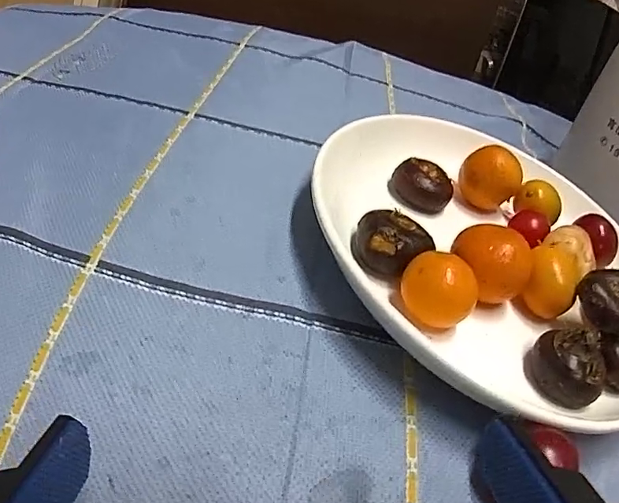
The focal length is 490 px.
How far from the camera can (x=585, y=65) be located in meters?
1.011

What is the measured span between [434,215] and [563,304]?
103 millimetres

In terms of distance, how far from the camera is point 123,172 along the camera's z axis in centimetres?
27.2

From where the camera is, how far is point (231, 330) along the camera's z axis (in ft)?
0.687

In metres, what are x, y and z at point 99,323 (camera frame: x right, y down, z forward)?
(-0.090, 0.030, 0.194)

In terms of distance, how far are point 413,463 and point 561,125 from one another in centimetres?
53.8

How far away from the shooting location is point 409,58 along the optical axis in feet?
3.511

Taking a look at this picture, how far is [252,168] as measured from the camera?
306 mm

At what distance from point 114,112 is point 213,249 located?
156mm

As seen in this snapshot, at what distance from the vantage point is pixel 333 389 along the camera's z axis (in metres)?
0.200

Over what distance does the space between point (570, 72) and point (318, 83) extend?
0.929 m

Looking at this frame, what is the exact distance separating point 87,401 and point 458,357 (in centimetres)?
16.7

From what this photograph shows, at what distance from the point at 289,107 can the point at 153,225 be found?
0.186 meters

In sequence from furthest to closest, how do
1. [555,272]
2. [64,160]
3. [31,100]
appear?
1. [31,100]
2. [64,160]
3. [555,272]

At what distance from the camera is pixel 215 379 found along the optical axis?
0.622ft

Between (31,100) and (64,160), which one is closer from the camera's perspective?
(64,160)

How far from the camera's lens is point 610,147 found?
0.355 m

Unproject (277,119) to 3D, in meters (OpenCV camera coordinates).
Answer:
(-0.024, -0.102, 0.364)

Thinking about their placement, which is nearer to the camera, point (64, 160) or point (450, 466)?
point (450, 466)

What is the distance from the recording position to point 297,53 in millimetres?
479

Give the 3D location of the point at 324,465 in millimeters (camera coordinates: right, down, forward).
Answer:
(7, 82, 173)

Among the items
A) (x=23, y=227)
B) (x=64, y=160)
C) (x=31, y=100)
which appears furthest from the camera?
(x=31, y=100)

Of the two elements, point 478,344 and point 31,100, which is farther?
point 31,100
